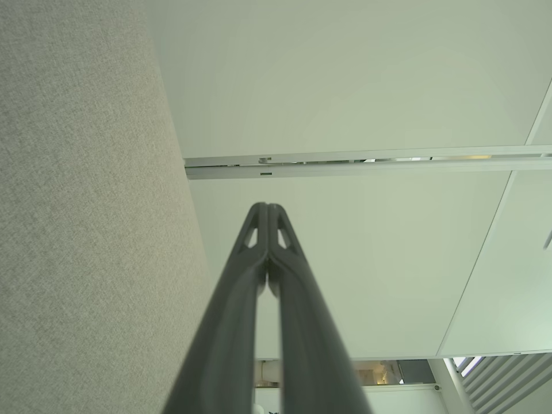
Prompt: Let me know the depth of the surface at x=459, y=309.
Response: It's 1144 mm away.

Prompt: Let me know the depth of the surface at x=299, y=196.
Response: It's 888 mm away.

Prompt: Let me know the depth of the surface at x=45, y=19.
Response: It's 166 mm away.

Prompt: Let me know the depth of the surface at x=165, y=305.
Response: It's 359 mm away.

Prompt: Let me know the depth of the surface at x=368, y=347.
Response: It's 1295 mm away.

